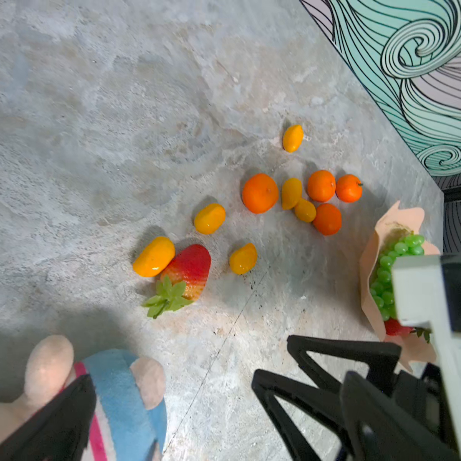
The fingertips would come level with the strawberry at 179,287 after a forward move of 11.5cm.
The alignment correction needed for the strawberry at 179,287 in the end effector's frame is 3.3cm left and 4.8cm down.
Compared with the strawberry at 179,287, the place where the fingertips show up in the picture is lower.
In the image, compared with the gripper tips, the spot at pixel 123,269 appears higher.
